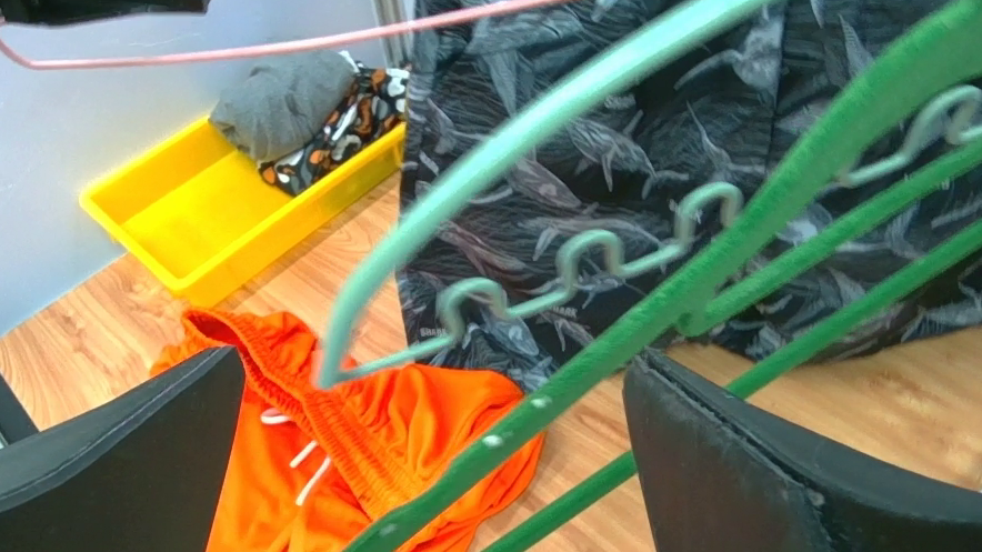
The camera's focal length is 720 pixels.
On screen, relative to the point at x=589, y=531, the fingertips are higher.
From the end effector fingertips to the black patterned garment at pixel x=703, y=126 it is 38.3 cm.
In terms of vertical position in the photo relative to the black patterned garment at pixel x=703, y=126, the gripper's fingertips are further down.
